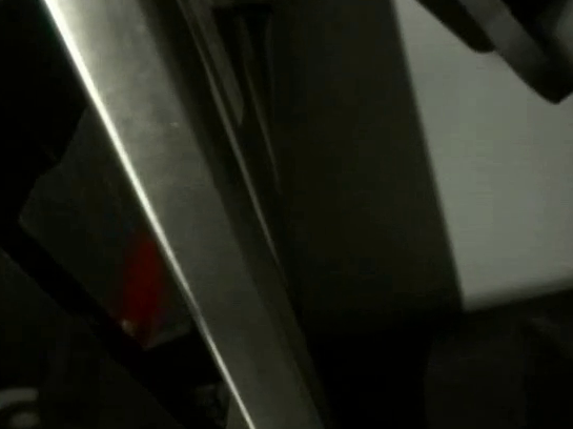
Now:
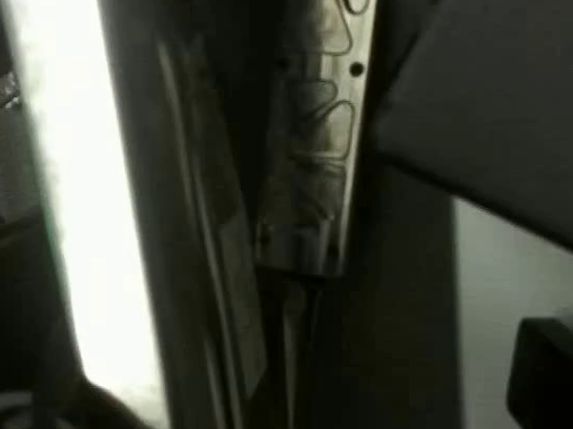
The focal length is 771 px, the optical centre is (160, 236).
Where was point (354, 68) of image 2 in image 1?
out of view
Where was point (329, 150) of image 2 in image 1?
out of view
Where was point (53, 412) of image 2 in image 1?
on the gripper
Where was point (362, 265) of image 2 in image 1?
out of view
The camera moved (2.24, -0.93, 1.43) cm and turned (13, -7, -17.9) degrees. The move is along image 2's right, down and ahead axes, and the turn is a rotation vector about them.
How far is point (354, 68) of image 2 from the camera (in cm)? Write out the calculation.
Same point in image 1: out of view, so can't triangulate
Estimated depth ≈ 15.4 cm
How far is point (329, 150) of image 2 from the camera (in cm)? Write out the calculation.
Same point in image 1: out of view, so can't triangulate
Estimated depth ≈ 15.9 cm
